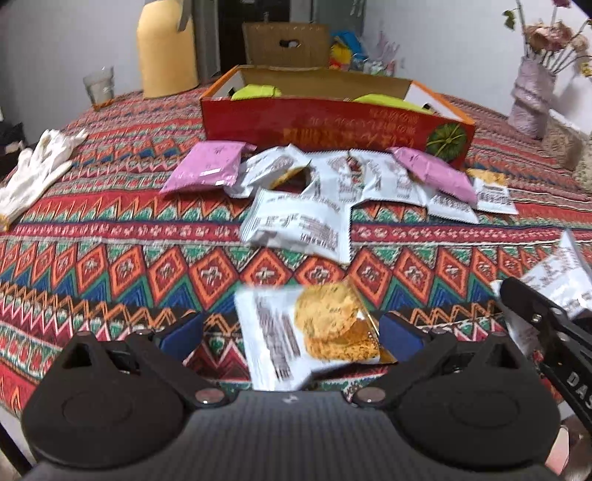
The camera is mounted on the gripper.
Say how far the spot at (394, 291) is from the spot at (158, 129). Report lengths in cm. ~39.5 cm
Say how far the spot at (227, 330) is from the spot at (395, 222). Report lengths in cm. ~16.0 cm
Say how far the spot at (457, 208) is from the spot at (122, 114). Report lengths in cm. ~61.3 cm
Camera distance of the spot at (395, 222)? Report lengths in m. ~0.225 m
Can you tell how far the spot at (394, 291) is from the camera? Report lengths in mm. ~176 mm
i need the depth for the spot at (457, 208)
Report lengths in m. ~0.229 m
